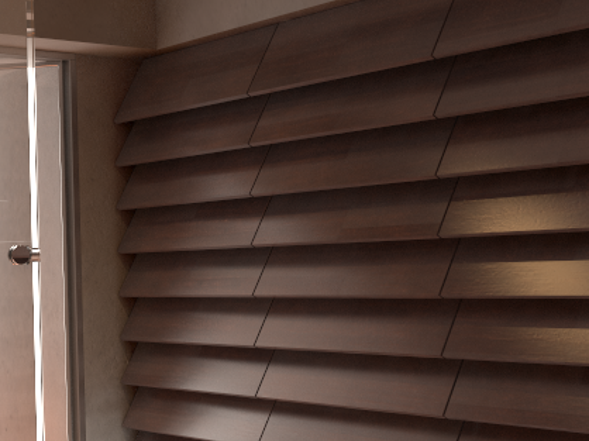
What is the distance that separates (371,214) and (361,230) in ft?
0.21

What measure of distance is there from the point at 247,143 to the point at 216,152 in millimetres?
373

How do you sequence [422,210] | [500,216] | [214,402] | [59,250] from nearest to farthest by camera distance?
[500,216] < [422,210] < [214,402] < [59,250]

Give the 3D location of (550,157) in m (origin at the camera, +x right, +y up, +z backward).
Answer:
(0.74, 0.18, -3.59)

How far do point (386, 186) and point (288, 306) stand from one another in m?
0.68

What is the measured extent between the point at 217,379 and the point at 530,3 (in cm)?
202

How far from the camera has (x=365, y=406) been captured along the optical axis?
4197 mm

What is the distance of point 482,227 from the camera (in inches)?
149

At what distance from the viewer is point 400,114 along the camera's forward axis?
13.4 feet

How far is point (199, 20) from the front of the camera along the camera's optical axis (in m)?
5.10

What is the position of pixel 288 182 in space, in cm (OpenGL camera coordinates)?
(-2, 14, -455)

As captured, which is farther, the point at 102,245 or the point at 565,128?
the point at 102,245

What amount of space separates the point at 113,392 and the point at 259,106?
149 cm

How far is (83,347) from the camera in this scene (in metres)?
5.35

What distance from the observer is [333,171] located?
4.37m

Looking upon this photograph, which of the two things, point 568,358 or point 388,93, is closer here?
point 568,358

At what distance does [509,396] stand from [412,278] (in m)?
0.53

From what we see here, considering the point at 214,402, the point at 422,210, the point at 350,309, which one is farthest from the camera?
the point at 214,402

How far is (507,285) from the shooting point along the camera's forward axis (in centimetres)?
372

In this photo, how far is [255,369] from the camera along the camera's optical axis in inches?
187

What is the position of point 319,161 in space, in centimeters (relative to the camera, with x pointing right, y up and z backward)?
(9, 21, -447)

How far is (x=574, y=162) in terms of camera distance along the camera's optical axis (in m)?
3.52

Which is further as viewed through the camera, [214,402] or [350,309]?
[214,402]
